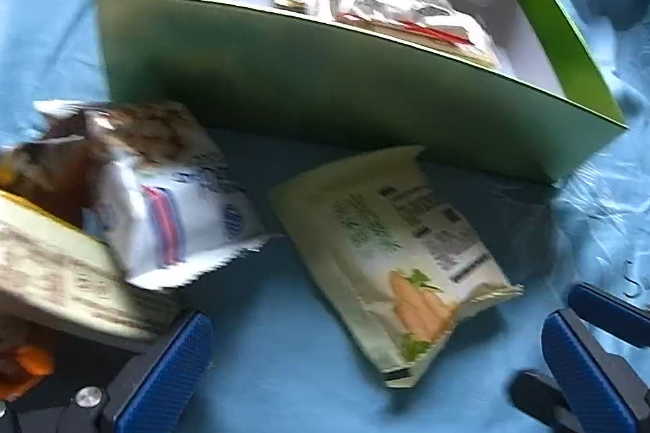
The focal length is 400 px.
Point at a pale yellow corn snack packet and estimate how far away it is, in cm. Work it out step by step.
Location: (394, 256)
Opposite edges: (326, 163), (451, 333)
Size in the image = sqrt((451 - 326)^2 + (333 - 163)^2) = 211 px
True size: about 8.9 cm
Distance from the camera = focal length * true size / size in the image = 400 * 8.9 / 211 = 16.9 cm
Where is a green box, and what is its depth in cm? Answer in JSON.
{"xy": [315, 88], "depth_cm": 15.9}
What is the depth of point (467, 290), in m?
0.160
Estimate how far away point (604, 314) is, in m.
0.171
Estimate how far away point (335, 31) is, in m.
0.133
